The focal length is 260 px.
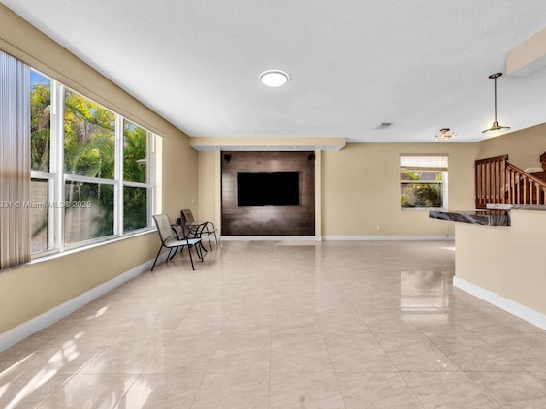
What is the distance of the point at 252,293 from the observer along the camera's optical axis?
10.5 ft

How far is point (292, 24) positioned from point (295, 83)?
1198mm

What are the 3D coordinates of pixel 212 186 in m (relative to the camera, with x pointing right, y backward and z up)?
(-1.65, -7.28, 0.49)

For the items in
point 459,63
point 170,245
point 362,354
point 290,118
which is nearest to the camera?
point 362,354

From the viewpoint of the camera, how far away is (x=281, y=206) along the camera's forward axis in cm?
734

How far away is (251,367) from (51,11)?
3.14 m

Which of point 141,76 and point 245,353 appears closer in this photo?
point 245,353

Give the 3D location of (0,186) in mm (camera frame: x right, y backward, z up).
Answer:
(-2060, -2028, 135)

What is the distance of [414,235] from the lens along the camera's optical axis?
7176mm

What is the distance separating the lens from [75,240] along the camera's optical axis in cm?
298

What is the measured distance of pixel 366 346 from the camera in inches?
78.1

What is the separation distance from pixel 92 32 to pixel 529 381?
13.9ft

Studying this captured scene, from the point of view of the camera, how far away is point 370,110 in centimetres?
451

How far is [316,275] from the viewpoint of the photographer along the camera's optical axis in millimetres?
3908

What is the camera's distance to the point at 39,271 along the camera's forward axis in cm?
234

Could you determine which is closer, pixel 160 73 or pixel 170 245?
pixel 160 73

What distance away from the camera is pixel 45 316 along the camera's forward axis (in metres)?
2.38

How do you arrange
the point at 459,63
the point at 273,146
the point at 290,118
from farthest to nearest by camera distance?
the point at 273,146, the point at 290,118, the point at 459,63

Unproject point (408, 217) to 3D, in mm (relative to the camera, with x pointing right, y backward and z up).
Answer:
(3799, -7227, -368)

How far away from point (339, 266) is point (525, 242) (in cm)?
249

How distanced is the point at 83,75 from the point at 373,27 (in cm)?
304

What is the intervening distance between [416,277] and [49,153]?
15.4 ft

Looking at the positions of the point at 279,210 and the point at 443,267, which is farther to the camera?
the point at 279,210
